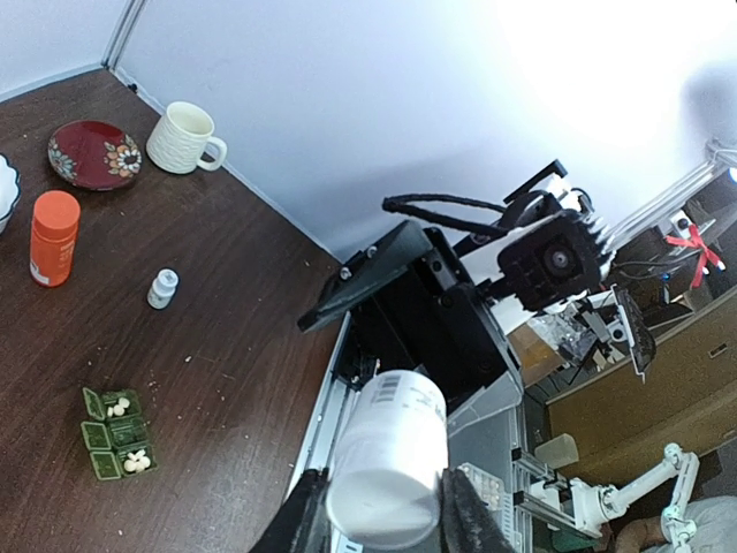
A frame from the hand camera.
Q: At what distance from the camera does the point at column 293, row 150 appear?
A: 703 millimetres
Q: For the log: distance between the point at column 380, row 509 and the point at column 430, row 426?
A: 31 millimetres
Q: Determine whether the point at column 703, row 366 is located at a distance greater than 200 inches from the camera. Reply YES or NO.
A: NO
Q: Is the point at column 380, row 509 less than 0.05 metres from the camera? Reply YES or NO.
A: NO
